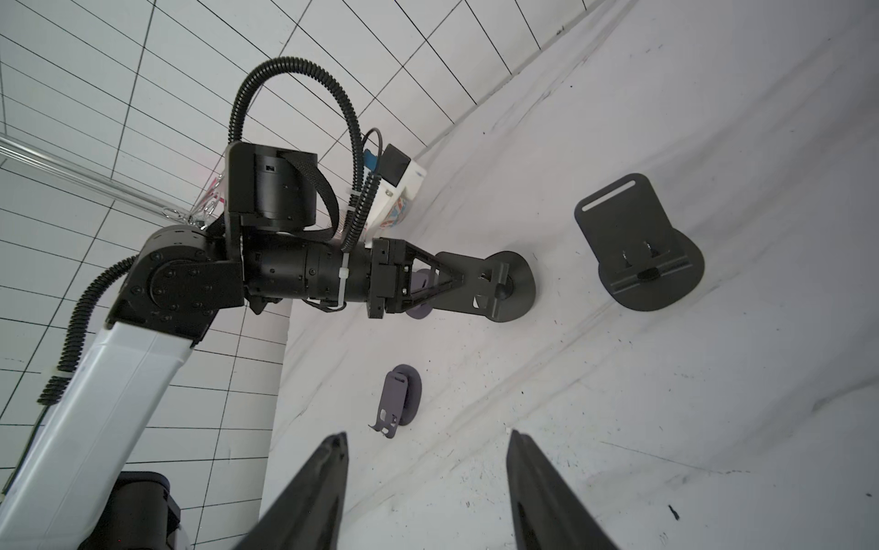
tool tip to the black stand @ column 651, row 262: 26 centimeters
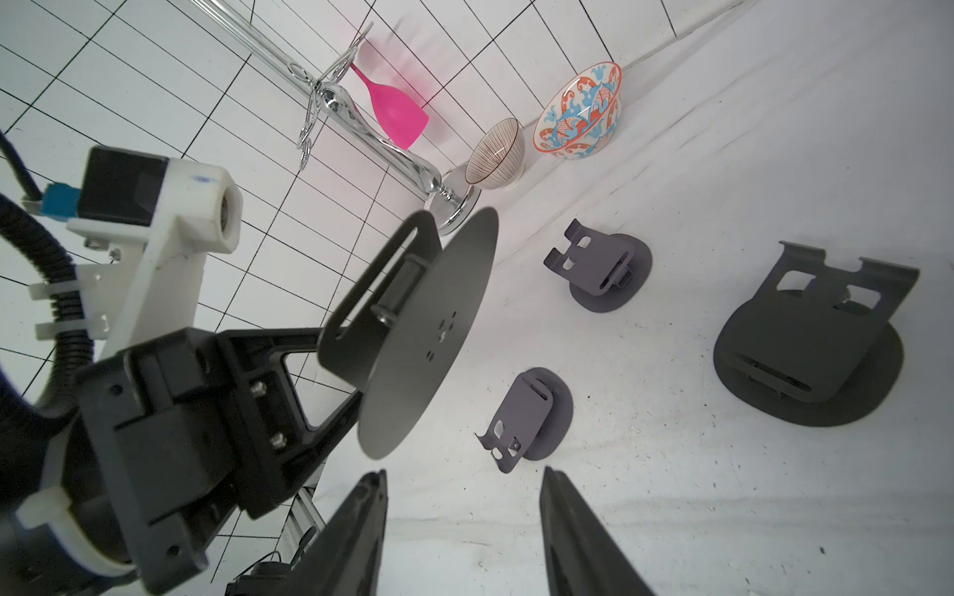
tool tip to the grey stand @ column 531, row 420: 24 centimeters
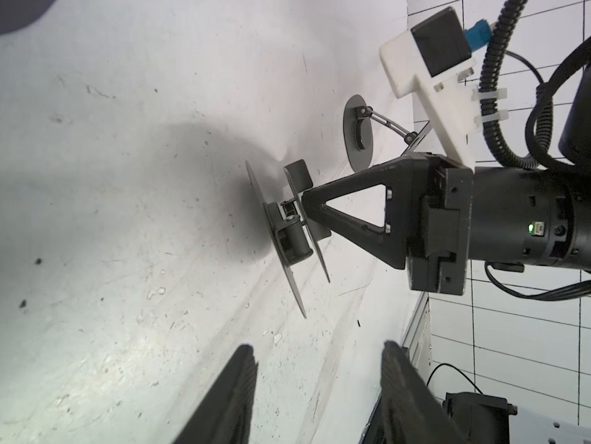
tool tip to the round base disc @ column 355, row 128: 27 centimeters
